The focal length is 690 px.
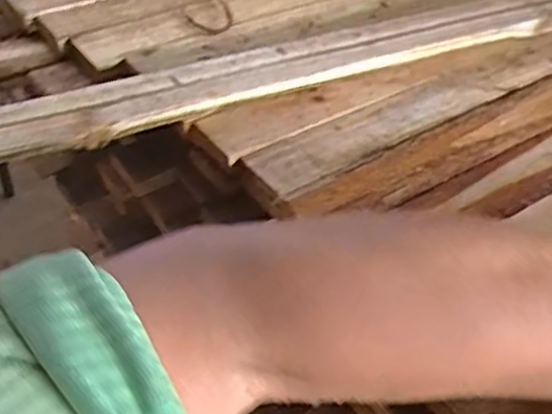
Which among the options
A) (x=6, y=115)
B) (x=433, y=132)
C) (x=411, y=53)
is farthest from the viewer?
(x=411, y=53)

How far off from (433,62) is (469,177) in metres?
0.12

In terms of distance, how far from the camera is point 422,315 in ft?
0.73

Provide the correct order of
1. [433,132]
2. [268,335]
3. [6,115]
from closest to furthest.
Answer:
[268,335] → [6,115] → [433,132]

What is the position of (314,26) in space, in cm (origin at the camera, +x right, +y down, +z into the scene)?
(2.8, -13.4, 51.7)

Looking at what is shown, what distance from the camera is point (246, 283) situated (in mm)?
225

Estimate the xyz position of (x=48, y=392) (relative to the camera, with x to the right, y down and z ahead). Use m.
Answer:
(-0.061, 0.050, 0.185)

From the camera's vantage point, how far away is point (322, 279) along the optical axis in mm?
227

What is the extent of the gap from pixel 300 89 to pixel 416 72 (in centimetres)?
8.9

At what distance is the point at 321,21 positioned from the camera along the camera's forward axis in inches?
20.54

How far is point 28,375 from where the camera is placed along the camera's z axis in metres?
0.19

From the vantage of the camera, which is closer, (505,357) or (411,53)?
(505,357)

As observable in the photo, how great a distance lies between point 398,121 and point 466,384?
234mm

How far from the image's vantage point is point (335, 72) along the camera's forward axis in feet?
1.51

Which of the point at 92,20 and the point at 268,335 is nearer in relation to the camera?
the point at 268,335

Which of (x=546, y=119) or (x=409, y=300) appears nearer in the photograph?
(x=409, y=300)

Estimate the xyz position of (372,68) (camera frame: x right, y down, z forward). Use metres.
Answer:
(0.066, -0.094, 0.472)

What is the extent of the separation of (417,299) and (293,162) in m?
0.20

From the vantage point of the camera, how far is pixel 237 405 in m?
0.23

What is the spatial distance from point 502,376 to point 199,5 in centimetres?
38.0

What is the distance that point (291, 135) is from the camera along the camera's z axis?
423 millimetres

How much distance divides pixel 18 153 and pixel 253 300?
0.21 metres

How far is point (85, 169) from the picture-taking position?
59.0 centimetres
